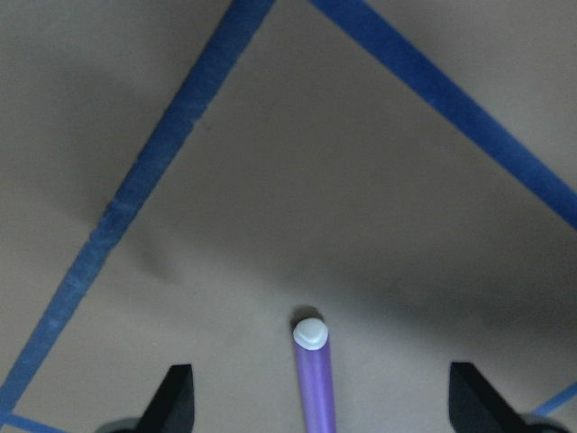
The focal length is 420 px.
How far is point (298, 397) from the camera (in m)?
0.212
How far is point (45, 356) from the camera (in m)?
0.188
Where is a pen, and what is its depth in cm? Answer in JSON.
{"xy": [313, 383], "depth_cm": 19.5}
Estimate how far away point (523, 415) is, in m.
0.225
